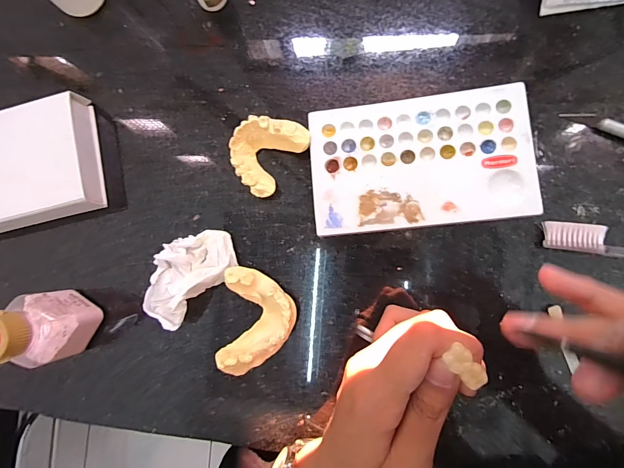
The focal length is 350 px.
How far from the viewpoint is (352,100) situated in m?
0.269

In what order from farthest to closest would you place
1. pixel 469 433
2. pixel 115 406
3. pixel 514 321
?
pixel 115 406 → pixel 469 433 → pixel 514 321

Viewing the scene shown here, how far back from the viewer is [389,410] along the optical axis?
0.152 meters

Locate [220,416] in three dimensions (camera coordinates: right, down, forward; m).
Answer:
(-0.069, 0.139, 0.263)

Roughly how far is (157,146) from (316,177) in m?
0.136

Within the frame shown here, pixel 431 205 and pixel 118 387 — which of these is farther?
pixel 118 387

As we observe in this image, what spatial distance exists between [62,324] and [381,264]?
0.760 ft

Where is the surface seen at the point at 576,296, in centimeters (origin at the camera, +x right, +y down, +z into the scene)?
(11.7, 2.8, 15.3)

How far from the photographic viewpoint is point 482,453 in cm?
23.5

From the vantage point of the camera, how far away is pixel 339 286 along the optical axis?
10.11 inches

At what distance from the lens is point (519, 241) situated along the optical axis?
0.244 m

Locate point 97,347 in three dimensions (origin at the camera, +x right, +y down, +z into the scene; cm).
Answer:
(-17.4, 9.2, 28.0)

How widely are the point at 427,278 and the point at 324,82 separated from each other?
6.72 inches

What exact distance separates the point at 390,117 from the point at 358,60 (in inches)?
2.24

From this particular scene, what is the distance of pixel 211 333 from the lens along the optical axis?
0.269 meters

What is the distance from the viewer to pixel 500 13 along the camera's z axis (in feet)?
0.846

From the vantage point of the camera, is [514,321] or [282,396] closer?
[514,321]

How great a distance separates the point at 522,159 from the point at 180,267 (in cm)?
26.0

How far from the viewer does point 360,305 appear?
0.833ft

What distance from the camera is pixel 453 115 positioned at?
0.810ft

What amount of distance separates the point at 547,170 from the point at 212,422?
307mm

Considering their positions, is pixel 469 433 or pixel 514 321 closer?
pixel 514 321

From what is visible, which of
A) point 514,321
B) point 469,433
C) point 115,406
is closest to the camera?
point 514,321
